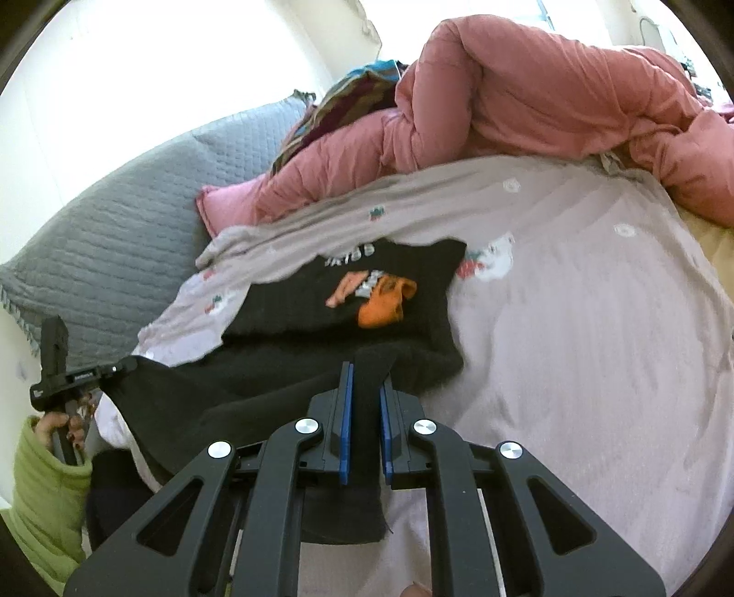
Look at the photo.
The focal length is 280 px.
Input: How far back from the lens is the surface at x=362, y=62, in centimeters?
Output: Its depth is about 202 centimeters.
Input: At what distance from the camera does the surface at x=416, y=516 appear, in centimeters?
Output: I'd say 14 centimeters.
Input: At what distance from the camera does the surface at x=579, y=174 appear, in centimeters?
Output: The camera is 37 centimeters from the surface at x=579, y=174.
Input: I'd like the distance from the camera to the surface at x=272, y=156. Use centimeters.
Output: It's about 132 centimeters away.
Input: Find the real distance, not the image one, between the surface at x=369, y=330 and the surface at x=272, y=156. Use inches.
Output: approx 54 inches
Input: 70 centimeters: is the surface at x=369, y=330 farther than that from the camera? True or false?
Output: false
